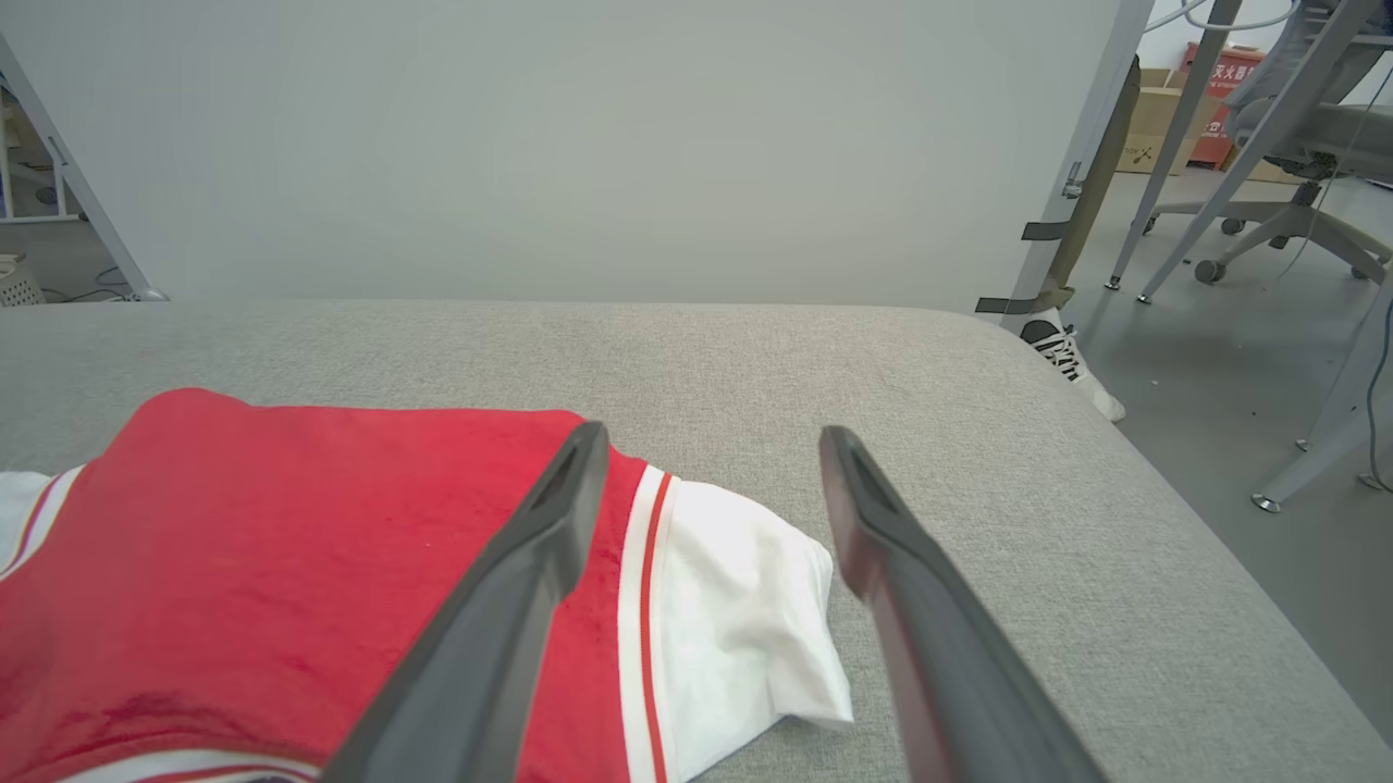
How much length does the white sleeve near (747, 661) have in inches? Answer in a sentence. I make the white sleeve near (747, 661) about 3.7 in.
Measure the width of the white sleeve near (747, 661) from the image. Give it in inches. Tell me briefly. The white sleeve near (747, 661): about 2.6 in.
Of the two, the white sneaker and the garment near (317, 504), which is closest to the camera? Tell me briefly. The garment.
